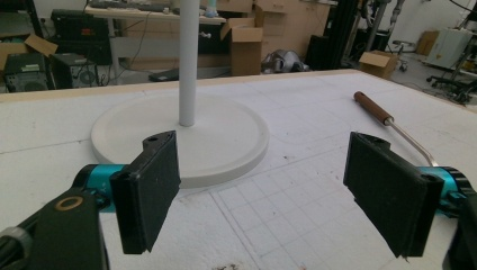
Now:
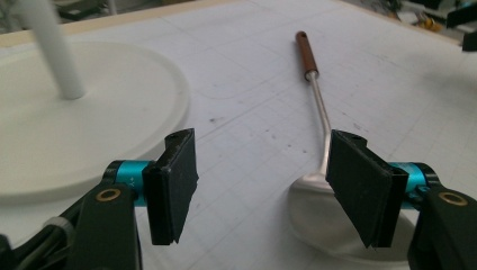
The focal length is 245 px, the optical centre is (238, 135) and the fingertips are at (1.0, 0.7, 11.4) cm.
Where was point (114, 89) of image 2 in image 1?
[213, 124]
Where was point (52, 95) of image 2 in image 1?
[172, 121]
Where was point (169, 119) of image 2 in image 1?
[253, 150]
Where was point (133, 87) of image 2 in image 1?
[226, 125]
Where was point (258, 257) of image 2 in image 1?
[323, 259]
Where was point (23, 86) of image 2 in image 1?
[155, 113]
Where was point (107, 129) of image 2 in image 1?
[209, 149]
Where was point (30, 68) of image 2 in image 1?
[160, 103]
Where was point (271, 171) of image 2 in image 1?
[335, 201]
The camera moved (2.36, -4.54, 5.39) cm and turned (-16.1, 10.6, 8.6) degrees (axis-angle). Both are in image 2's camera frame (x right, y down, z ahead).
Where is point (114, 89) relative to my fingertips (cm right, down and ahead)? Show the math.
Match in image 1: (213, 124)
Lens distortion: small
Without the rotation = (213, 124) rotated by (16.1, -10.6, -8.6) degrees = (156, 58)
Parallax in x = 156 − 114 = 42 px
Pixels from centre = 156 − 238 = -82 px
Depth = (focal length × move right − pixels from centre × move ahead) ÷ parallax = (245 × 2.36 − (-82) × 5.39) ÷ 42 = (578.2 − (-441.98)) ÷ 42 = 1020.18 ÷ 42 = 24.3 cm
Right of the camera = (x − centre x) × depth ÷ focal length = (114 − 238) × 24.3 ÷ 245 = -12.3 cm
Down from the camera = (y − centre y) × depth ÷ focal length = (89 − 135) × 24.3 ÷ 245 = -4.6 cm
From the fingertips = (right, down, depth) − fingertips = (-12.3, -4.6, 24.3) − (1.0, 0.7, 11.4) = (-13.3, -5.3, 12.9) cm
Between the fingers? no
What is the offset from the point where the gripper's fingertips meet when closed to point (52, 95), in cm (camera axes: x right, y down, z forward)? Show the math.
Match in image 1: (172, 121)
Lens distortion: small
Without the rotation = (172, 121) rotated by (16.1, -10.6, -8.6) degrees = (108, 61)
Parallax in x = 108 − 52 = 56 px
Pixels from centre = 108 − 238 = -130 px
Depth = (focal length × move right − pixels from centre × move ahead) ÷ parallax = (245 × 2.36 − (-130) × 5.39) ÷ 56 = (578.2 − (-700.7)) ÷ 56 = 1278.9 ÷ 56 = 22.8 cm
Right of the camera ≈ -17.5 cm
Down from the camera ≈ -3.8 cm
From the fingertips = (right, down, depth) − fingertips = (-17.5, -3.8, 22.8) − (1.0, 0.7, 11.4) = (-18.5, -4.5, 11.4) cm
Between the fingers? no
